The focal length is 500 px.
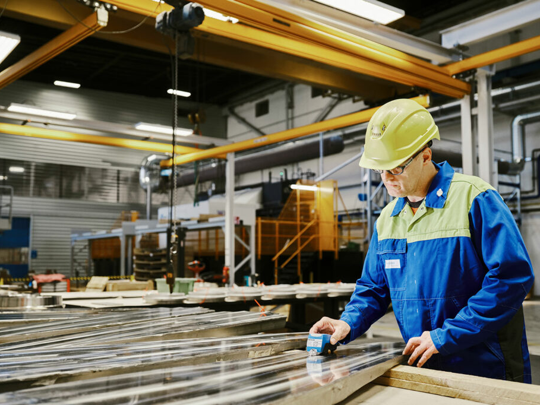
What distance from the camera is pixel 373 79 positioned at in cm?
892

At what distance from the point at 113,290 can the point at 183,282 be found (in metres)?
3.07

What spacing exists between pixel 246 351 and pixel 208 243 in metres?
14.5

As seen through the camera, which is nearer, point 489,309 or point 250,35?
point 489,309

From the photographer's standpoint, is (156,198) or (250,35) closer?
(250,35)

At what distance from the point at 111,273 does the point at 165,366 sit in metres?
19.8

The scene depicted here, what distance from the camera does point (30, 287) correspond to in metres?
8.89

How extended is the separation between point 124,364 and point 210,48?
25.3 feet

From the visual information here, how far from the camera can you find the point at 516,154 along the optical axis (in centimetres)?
1722

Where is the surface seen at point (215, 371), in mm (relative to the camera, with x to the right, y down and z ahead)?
(-155, 479, 1432)

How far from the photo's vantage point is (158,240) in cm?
1689

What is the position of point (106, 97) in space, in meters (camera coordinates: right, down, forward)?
(-7.34, -4.72, 22.72)

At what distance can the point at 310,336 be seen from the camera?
5.93 feet

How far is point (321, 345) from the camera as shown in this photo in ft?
5.76

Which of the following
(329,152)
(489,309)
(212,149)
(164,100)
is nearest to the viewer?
(489,309)

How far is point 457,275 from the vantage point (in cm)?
176

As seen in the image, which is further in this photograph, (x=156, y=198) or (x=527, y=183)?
(x=156, y=198)

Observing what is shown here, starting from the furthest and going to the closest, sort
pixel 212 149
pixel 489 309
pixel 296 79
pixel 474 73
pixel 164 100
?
pixel 164 100
pixel 212 149
pixel 296 79
pixel 474 73
pixel 489 309

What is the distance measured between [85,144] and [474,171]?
18817 mm

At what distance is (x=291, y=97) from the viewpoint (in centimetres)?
2163

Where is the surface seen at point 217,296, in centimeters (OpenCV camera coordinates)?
(-51, 92, 497)

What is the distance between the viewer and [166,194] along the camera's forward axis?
927 inches

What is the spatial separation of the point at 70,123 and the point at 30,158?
40.0ft
